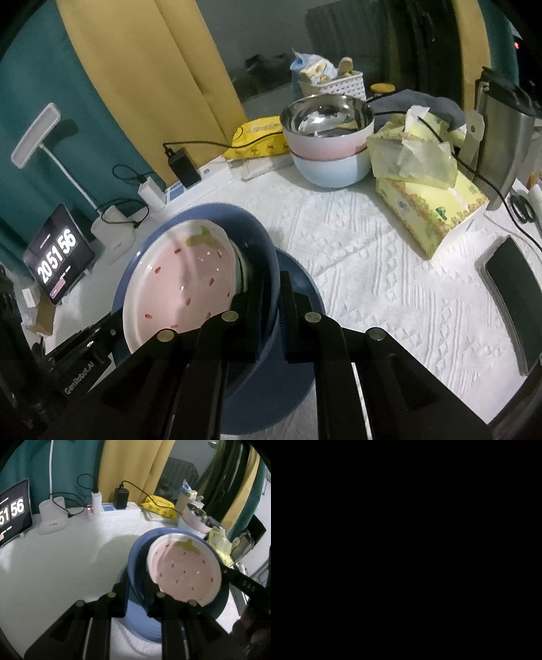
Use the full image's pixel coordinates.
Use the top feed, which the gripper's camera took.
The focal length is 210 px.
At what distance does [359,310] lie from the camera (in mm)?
170

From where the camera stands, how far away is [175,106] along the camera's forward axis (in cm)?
30.6

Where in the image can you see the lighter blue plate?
(302,288)

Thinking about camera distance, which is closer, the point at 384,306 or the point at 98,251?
the point at 384,306

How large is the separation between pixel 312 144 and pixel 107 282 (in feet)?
1.463

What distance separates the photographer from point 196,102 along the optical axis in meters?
0.317

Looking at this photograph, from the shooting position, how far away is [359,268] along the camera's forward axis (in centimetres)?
19.7

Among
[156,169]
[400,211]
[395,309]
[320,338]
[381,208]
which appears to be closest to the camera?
[320,338]

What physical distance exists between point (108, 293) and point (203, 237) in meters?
0.321

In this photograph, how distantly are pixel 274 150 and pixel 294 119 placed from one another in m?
0.095

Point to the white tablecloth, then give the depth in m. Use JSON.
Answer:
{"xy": [372, 257], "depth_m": 0.198}

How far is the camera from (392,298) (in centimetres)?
16.3

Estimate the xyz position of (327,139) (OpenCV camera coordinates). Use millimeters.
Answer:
(60, -83, 194)

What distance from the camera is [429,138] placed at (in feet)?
0.466

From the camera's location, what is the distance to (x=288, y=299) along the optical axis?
0.296ft

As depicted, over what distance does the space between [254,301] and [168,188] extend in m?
0.397

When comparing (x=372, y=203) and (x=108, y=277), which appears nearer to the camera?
(x=372, y=203)

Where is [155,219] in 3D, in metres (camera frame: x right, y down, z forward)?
(-0.240, -0.005, 0.396)

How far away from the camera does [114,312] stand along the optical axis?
0.135 meters
